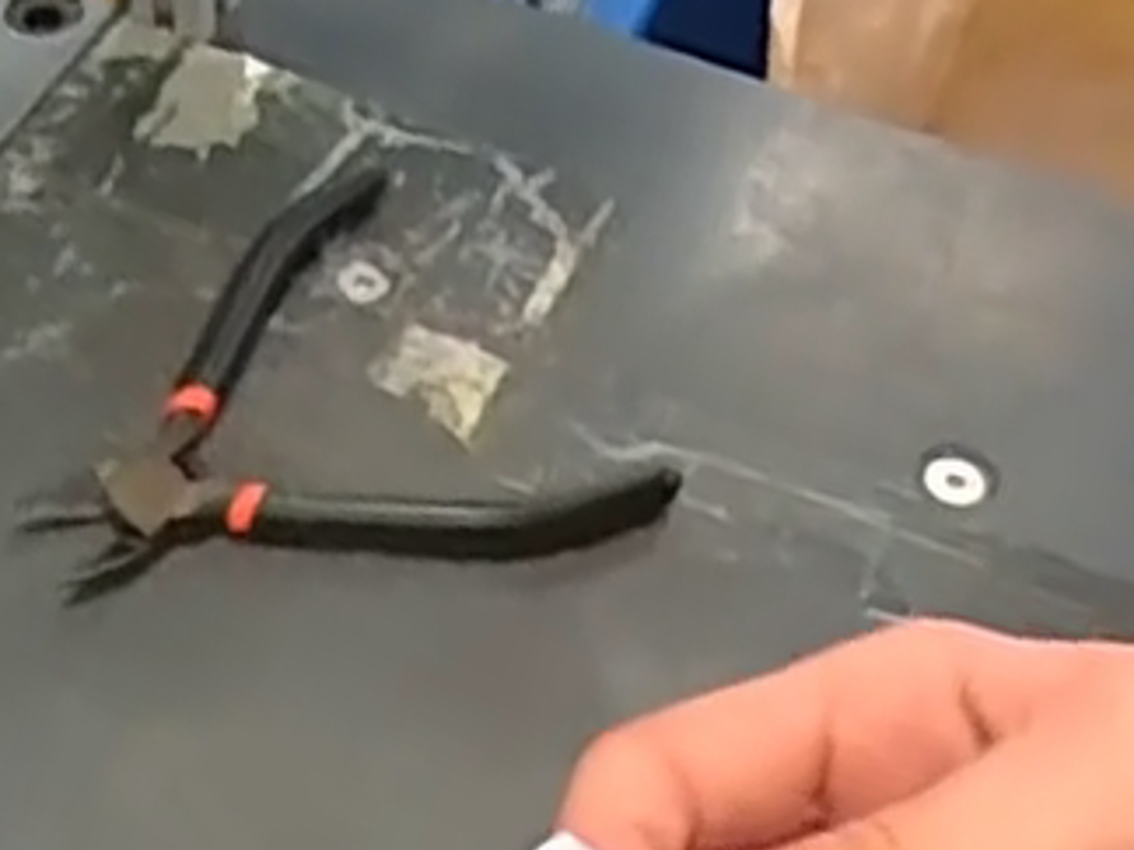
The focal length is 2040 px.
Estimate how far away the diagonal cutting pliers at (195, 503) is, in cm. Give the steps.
Opposite edges: (22, 529), (385, 171)
Actual span across the view ~ 10.4 cm
Span in the image = sqrt((385 - 22)**2 + (529 - 171)**2) = 510 px
Distance = focal length * actual span / span in the image = 2040 * 10.4 / 510 = 41.6 cm
